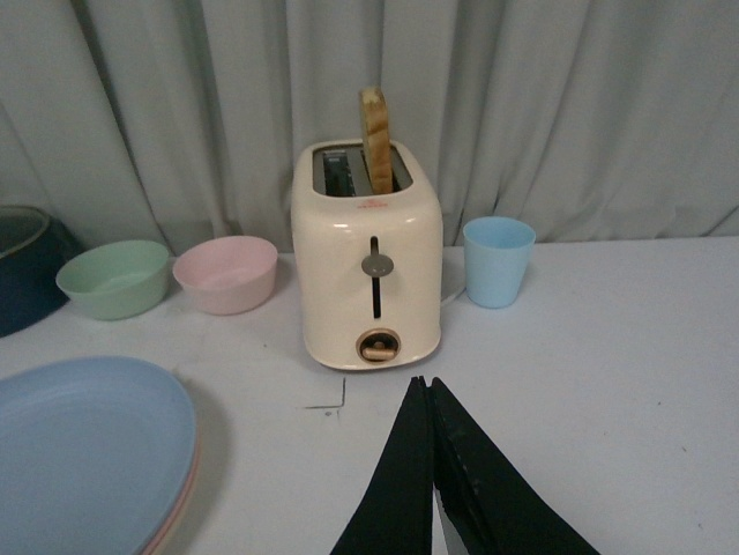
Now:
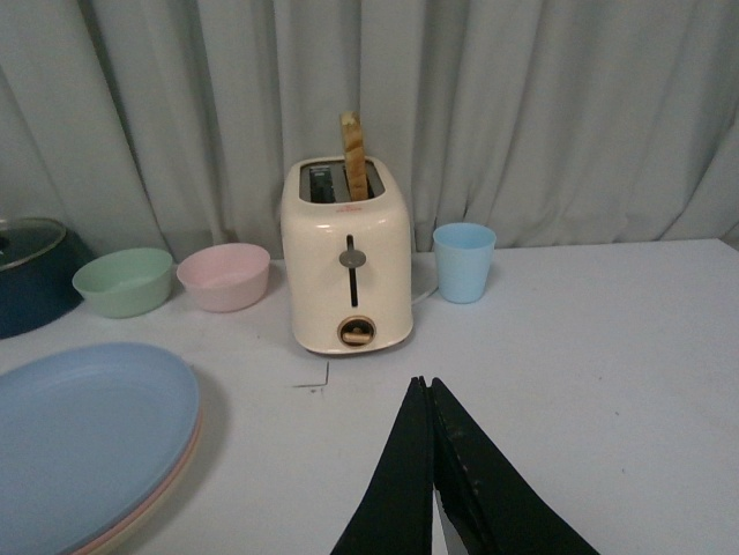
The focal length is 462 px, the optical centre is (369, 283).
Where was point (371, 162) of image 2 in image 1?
[395, 148]
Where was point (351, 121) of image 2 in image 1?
[374, 100]
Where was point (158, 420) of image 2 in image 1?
[149, 449]
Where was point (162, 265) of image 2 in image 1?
[157, 260]
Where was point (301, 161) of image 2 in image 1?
[314, 144]
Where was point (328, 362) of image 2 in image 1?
[345, 378]
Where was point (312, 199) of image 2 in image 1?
[327, 191]
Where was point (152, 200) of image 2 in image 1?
[146, 187]
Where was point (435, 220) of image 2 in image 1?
[462, 211]
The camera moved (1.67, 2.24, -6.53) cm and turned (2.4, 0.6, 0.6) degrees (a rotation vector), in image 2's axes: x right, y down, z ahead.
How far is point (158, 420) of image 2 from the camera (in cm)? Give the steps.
Same point in image 1: (149, 449)
Lens distortion: small
With the camera's turn undone = (149, 449) rotated by (-2.4, -0.6, -0.6) degrees = (141, 475)
Disparity in y = 475 - 420 = 55 px
Pixels from centre = 475 - 283 = 192 px
Depth = (focal length * move down - pixels from centre * move ahead) / disparity = (462 * 2.24 - 192 * (-6.53)) / 55 = (1034.88 - (-1253.76)) / 55 = 2288.64 / 55 = 41.6 cm
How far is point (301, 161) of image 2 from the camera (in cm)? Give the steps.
Same point in image 1: (314, 144)
Lens distortion: small
With the camera's turn undone = (314, 144) rotated by (-2.4, -0.6, -0.6) degrees = (308, 165)
Disparity in x = 308 - 301 = 7 px, too small to triangulate
Depth by eye ≈ 58.2 cm
